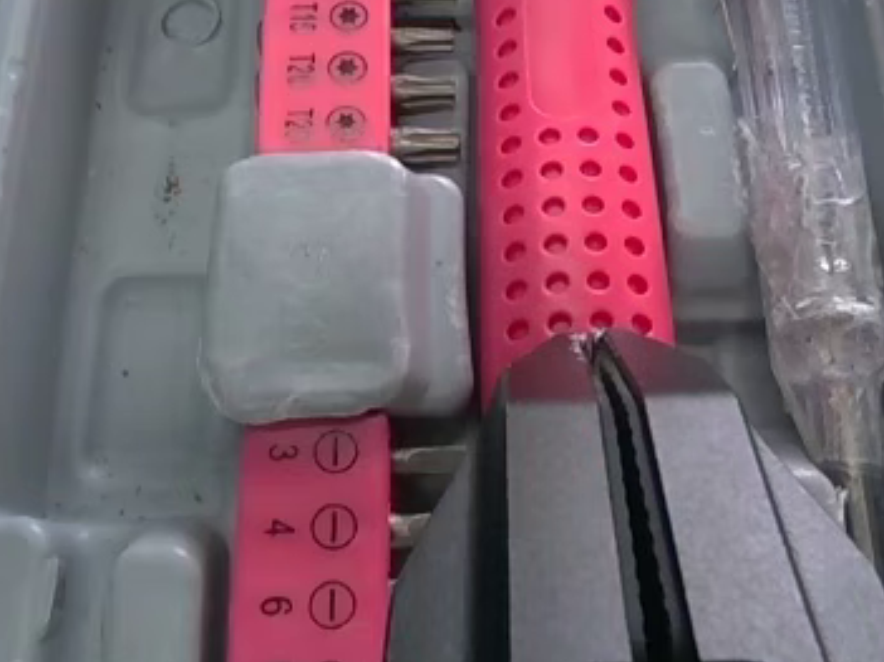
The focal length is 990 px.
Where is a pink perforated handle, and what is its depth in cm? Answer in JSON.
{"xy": [552, 101], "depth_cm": 12.1}
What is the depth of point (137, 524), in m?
0.111
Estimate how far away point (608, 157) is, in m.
0.118
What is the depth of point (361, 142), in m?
0.120
